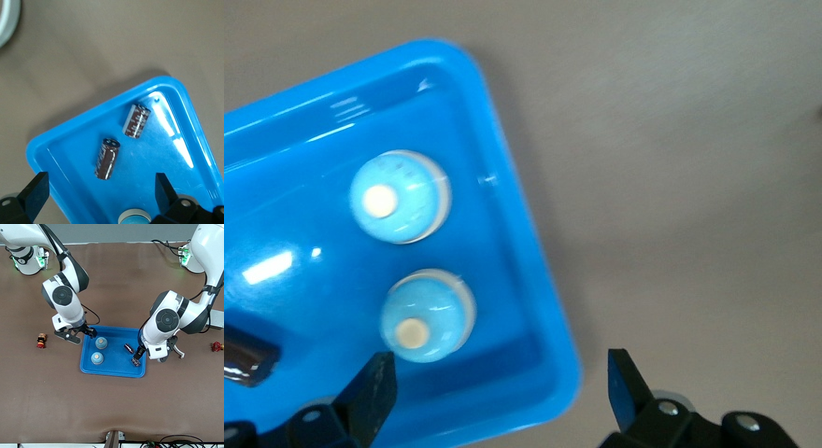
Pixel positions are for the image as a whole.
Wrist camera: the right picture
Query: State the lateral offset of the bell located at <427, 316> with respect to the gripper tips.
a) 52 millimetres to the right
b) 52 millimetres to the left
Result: b
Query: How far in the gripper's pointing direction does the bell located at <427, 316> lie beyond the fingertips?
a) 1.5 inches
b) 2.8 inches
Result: b
